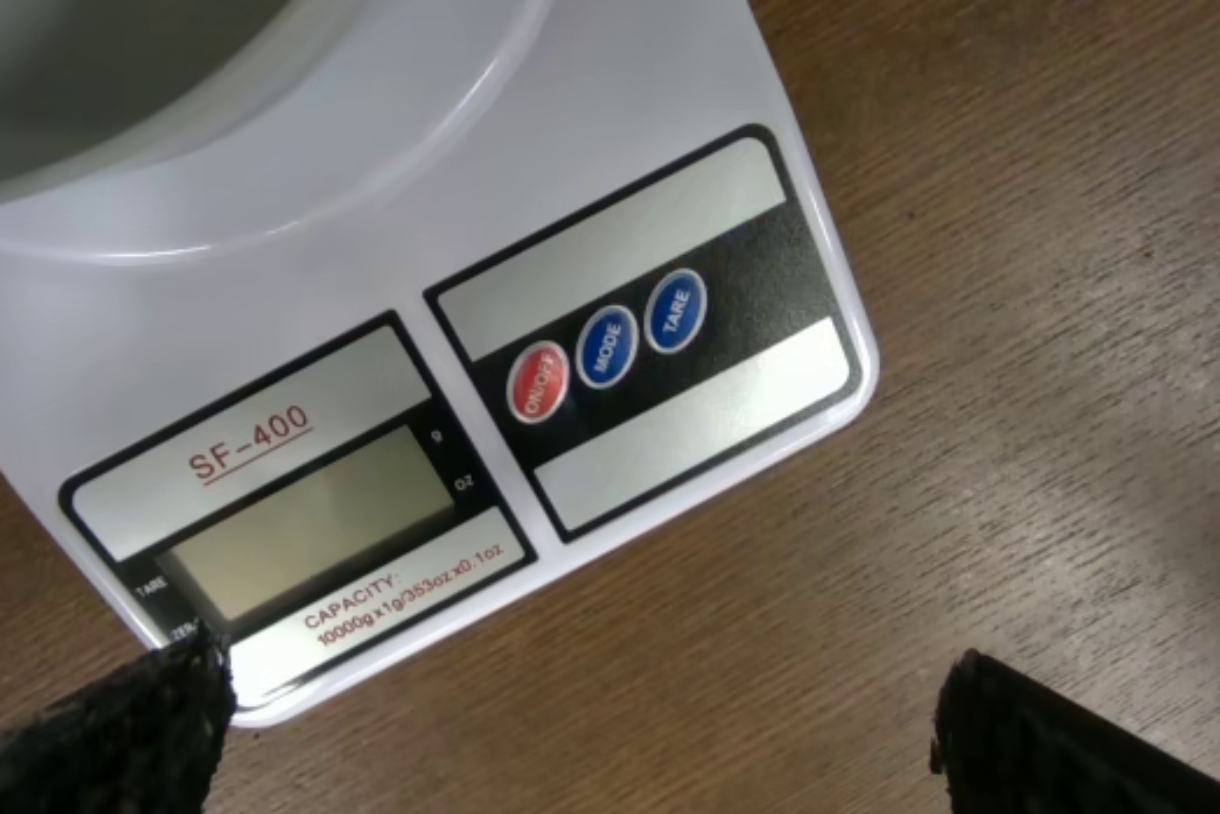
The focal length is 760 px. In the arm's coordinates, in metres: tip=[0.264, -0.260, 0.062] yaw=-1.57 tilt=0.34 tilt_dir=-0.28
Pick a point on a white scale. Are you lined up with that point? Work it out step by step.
White scale: pixel (644, 351)
Where the gripper would land: (566, 553)
Error right in the picture ~ 0.014 m
Error up in the picture ~ 0.040 m
Picture right, in the arm's axes = (cos(yaw), sin(yaw)) = (cos(-1.57), sin(-1.57)) = (0.001, -1.000)
Picture up, in the arm's axes = (-sin(yaw), cos(yaw)) = (1.000, 0.001)
Move = error right * picture right + error up * picture up = 0.014 * (0.001, -1.000) + 0.040 * (1.000, 0.001) = (0.040, -0.014) m
Target = tip + move = (0.264, -0.260) + (0.040, -0.014) = (0.304, -0.274) m
Distance to move = sqrt(0.040**2 + (-0.014)**2) = 0.042 m
Lined up (within 0.02 m)? 0.042 >= 0.02, so no
